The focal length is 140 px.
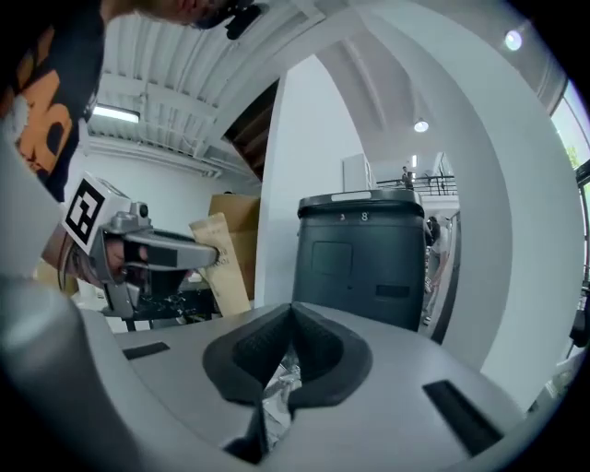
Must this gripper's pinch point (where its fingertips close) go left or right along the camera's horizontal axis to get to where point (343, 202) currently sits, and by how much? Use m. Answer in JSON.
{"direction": "right", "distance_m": 0.185}

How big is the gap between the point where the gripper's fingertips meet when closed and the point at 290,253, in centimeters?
77.6

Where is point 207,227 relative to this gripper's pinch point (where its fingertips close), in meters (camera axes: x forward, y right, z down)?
(0.049, -0.099, -0.060)

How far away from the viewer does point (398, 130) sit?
2972mm

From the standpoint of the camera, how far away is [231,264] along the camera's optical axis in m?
0.16

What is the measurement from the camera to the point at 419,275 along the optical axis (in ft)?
1.23

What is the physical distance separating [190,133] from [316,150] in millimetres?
2625

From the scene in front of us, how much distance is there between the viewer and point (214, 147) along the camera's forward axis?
218.5 centimetres

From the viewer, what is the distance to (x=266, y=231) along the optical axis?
763mm

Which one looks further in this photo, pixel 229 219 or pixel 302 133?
pixel 302 133

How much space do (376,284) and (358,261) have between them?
105mm

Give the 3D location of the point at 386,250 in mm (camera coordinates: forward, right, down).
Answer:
(425, 322, 59)

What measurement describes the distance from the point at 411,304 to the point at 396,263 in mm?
165

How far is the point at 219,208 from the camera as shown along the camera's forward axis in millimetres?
670

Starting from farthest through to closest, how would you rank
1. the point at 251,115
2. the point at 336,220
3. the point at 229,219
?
1. the point at 251,115
2. the point at 229,219
3. the point at 336,220

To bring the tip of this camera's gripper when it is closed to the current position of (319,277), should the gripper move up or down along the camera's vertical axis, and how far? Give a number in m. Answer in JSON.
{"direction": "down", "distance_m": 0.131}

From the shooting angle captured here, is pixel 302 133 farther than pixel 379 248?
Yes

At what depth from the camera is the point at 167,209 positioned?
2573 mm

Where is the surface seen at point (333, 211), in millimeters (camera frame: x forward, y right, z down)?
(536, 158, -86)

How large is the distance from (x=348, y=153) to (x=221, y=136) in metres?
2.09

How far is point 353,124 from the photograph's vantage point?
2152mm

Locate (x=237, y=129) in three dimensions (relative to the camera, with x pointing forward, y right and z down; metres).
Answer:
(1.918, -0.943, -1.744)

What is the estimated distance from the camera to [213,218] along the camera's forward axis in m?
0.16

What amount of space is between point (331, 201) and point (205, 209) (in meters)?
3.69

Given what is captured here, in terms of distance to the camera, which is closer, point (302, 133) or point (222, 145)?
point (302, 133)

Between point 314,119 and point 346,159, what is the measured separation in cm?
67.2

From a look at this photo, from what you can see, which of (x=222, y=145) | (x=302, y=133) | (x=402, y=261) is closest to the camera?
(x=402, y=261)
